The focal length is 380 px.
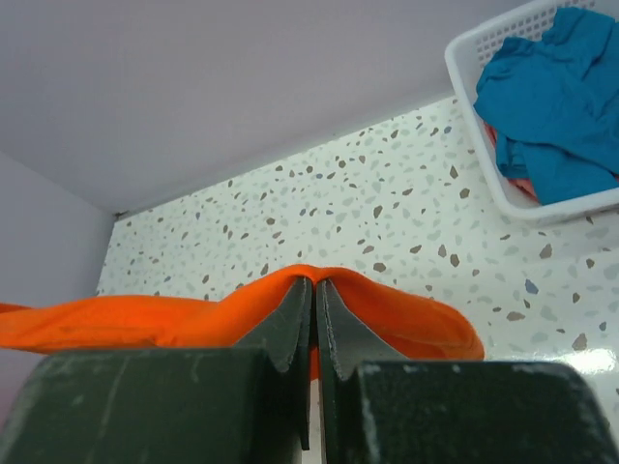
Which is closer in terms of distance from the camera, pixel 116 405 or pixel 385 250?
pixel 116 405

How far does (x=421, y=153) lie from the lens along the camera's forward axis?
2.165ft

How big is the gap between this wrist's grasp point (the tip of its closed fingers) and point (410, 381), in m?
0.12

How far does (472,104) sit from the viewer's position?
55.8 centimetres

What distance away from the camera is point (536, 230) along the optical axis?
51.7 cm

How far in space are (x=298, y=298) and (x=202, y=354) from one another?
3.24 inches

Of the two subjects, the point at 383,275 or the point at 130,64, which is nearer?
the point at 383,275

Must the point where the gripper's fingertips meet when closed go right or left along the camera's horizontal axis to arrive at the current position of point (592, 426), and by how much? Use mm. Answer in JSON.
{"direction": "right", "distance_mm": 23}

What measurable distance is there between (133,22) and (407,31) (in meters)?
0.43

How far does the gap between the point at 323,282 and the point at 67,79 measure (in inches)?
29.25

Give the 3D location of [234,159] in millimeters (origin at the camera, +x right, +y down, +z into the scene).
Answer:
(-185, -176, 849)

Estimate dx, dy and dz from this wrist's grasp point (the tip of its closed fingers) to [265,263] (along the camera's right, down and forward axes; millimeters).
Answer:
(-95, 29, 557)

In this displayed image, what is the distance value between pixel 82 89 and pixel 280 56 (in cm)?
36.4

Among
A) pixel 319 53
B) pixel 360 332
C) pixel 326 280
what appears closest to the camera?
pixel 360 332

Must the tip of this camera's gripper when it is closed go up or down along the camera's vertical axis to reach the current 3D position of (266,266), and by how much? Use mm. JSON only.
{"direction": "down", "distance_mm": 34}

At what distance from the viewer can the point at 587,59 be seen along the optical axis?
52.8 cm

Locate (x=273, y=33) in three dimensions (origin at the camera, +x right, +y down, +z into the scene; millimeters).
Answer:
(-70, -325, 599)

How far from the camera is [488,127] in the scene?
55.4 cm

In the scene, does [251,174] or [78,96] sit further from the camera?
[251,174]

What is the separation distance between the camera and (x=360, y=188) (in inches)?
26.93

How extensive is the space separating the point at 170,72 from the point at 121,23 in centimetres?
10.0

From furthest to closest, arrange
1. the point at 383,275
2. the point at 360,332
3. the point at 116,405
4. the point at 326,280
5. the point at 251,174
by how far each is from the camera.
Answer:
the point at 251,174 → the point at 383,275 → the point at 326,280 → the point at 360,332 → the point at 116,405

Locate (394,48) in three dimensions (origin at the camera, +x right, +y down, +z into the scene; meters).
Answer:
(0.128, -0.315, 0.629)

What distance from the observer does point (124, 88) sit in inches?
26.64

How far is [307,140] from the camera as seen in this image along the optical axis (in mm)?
795

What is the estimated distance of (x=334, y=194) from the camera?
2.315 feet

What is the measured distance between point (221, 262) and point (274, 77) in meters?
0.36
